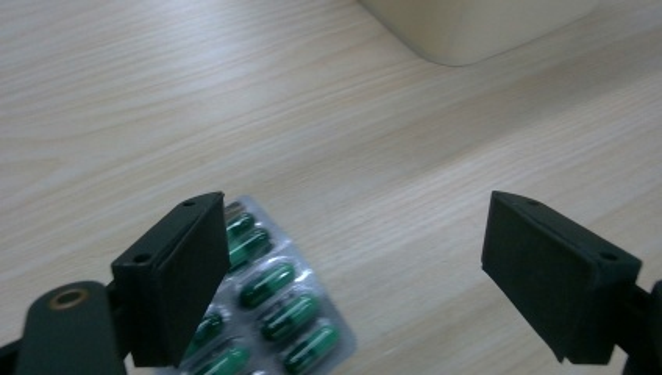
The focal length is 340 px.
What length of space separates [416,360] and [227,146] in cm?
12.5

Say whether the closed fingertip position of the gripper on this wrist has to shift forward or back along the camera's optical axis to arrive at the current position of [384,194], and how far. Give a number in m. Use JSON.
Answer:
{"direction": "forward", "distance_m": 0.040}

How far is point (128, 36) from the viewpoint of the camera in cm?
21.0

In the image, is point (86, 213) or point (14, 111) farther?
point (14, 111)

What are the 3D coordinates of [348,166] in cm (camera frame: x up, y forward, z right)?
(1.0, 16.1, 0.8)

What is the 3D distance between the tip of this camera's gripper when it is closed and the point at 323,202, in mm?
40

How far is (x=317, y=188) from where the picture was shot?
0.509 feet

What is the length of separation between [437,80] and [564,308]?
14.9 centimetres

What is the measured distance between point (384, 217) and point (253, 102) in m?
0.09

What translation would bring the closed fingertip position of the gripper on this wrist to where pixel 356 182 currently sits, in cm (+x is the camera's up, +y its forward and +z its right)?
(1.0, 4.3, 0.2)

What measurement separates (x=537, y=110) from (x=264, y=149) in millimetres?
145

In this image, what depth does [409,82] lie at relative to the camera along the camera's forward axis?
0.622ft

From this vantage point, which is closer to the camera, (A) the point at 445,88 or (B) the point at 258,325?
(B) the point at 258,325

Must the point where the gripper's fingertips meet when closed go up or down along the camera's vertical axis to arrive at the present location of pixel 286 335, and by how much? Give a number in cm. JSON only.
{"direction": "down", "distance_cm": 4.2}

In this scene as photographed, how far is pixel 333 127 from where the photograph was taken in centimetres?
17.3

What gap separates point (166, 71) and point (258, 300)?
14.8 cm

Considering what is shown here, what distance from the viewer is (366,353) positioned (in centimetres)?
12.1

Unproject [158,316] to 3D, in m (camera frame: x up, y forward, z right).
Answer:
(-0.024, 0.064, -0.033)

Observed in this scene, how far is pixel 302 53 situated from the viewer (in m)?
0.20

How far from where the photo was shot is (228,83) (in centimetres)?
18.9

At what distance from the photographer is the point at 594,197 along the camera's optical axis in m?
0.15

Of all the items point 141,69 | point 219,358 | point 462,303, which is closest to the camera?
point 219,358

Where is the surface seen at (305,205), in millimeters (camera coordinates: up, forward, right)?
(-8, 151, -12)

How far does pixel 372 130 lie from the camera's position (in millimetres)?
172

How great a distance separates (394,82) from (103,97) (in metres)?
0.16

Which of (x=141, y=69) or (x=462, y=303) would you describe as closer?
(x=462, y=303)

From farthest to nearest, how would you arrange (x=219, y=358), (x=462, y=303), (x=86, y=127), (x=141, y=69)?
1. (x=141, y=69)
2. (x=86, y=127)
3. (x=462, y=303)
4. (x=219, y=358)
